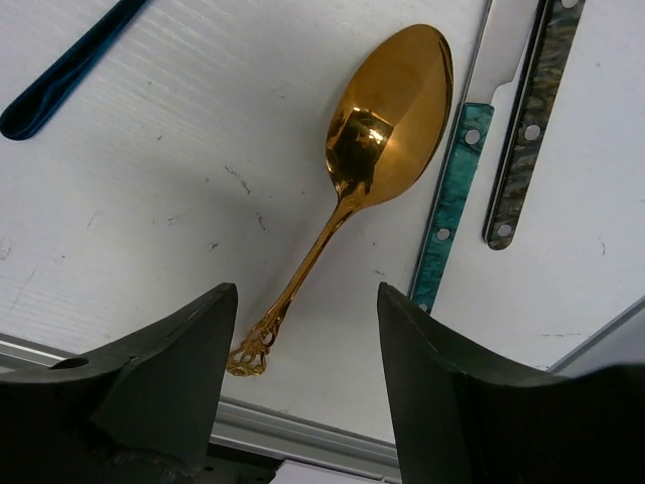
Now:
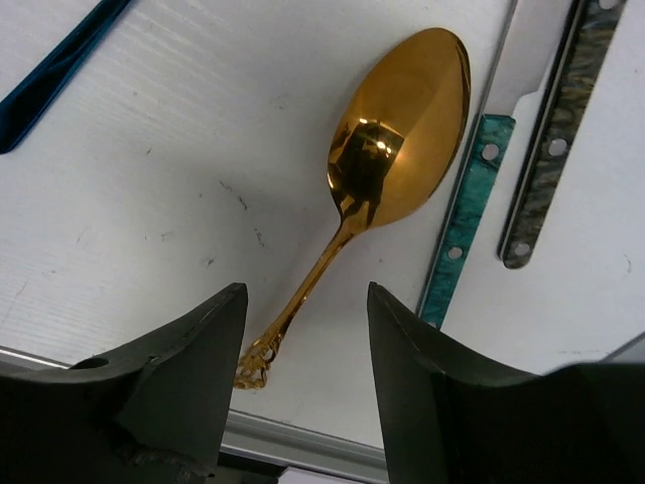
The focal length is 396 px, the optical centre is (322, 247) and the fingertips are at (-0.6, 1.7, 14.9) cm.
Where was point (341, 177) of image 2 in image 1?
[337, 163]
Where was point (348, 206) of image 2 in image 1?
[343, 189]
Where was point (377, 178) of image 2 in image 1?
[370, 163]
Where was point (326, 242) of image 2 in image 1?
[325, 222]
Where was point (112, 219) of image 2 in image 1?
[122, 204]
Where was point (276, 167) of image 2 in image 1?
[277, 153]
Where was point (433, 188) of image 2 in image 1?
[422, 168]
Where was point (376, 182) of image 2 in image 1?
[369, 165]
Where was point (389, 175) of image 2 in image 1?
[381, 159]
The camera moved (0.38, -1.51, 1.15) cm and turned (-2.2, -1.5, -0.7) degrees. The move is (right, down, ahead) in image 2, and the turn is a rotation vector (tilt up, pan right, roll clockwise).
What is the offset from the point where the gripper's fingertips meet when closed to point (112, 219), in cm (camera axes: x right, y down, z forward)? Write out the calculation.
In image 1: (122, 204)
Lens distortion: small
Without the rotation = (122, 204) rotated by (2.2, 1.5, 0.7) degrees = (135, 187)
Disparity in y = 187 - 219 = -32 px
Pixels from centre = 187 - 247 = -60 px
Depth = (focal length * move down - pixels from centre * move ahead) / disparity = (396 * (-1.51) - (-60) * 1.15) / (-32) = (-597.96 - (-69)) / (-32) = -528.96 / (-32) = 16.5 cm
Right of the camera ~ -8.9 cm
Down from the camera ~ -1.2 cm
Offset = (right, down, depth) - fingertips = (-8.9, -1.2, 16.5) - (-0.6, 1.7, 14.9) = (-8.3, -2.9, 1.6) cm
Between the fingers? no
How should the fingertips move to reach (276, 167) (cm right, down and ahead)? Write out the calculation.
In image 1: (277, 153)
Lens distortion: small
Without the rotation = (277, 153) rotated by (2.2, 1.5, 0.7) degrees = (288, 137)
Disparity in y = 137 - 167 = -30 px
Pixels from centre = 137 - 247 = -110 px
Depth = (focal length * move down - pixels from centre * move ahead) / disparity = (396 * (-1.51) - (-110) * 1.15) / (-30) = (-597.96 - (-126.5)) / (-30) = -471.46 / (-30) = 15.7 cm
Right of the camera = (x - centre x) * depth / focal length = (276 - 322) * 15.7 / 396 = -1.8 cm
Down from the camera = (y - centre y) * depth / focal length = (167 - 247) * 15.7 / 396 = -3.2 cm
Offset = (right, down, depth) - fingertips = (-1.8, -3.2, 15.7) - (-0.6, 1.7, 14.9) = (-1.2, -4.9, 0.8) cm
Between the fingers? no
